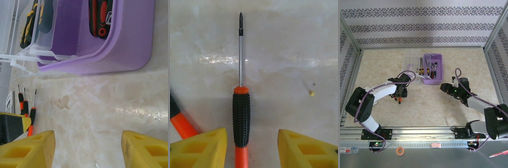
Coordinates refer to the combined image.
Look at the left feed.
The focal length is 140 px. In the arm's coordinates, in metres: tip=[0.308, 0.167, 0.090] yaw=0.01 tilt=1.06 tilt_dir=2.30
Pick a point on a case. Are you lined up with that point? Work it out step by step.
Case: pixel (122, 45)
Where the gripper would land if lowered vertically: (145, 131)
Offset right in the image ≈ 0.021 m, after correcting for the viewing angle (in raw pixels, the point is left of the landing spot)
Offset up in the image ≈ 0.068 m
Image right, in the arm's axes = (cos(yaw), sin(yaw)) = (cos(0.01), sin(0.01)) = (1.000, 0.010)
Image up, in the arm's axes = (-sin(yaw), cos(yaw)) = (-0.010, 1.000)
Move = offset right × image right + offset up × image up = 0.021 × (1.000, 0.010) + 0.068 × (-0.010, 1.000) = (0.020, 0.068) m
New position = tip + move = (0.308, 0.167) + (0.020, 0.068) = (0.328, 0.235) m
Length of the move = √(0.020² + 0.068²) = 0.071 m
Lined up (within 0.02 m)? 0.071 ≥ 0.02, so no
